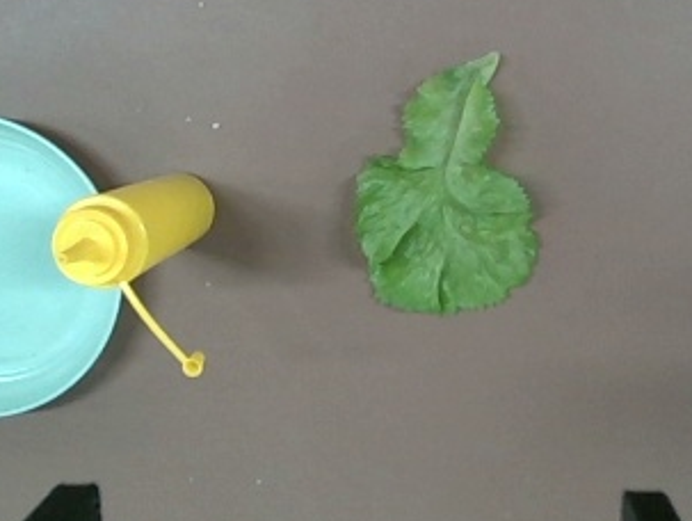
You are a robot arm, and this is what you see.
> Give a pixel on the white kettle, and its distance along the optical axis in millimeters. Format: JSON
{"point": null, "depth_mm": null}
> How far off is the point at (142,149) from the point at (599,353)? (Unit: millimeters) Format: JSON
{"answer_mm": 327}
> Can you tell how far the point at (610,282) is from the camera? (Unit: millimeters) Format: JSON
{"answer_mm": 567}
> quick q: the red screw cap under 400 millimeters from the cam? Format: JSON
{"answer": null}
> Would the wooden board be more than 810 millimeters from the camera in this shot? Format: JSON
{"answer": null}
